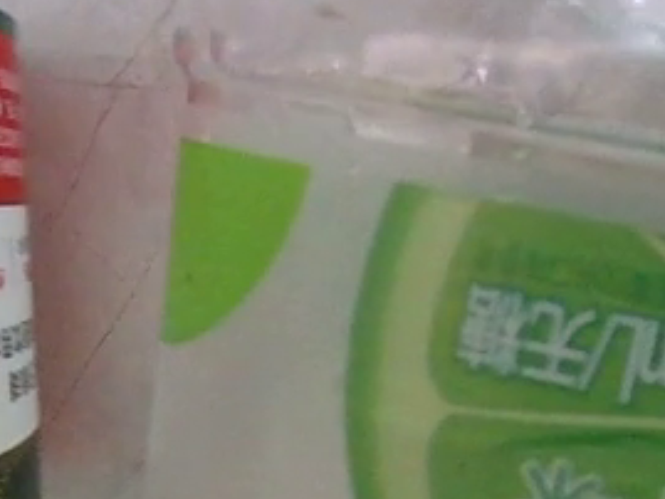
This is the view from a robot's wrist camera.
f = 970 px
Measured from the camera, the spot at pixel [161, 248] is 12.1cm away.
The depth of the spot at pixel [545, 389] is 5.3cm.
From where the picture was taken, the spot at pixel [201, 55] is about 11.8cm away.
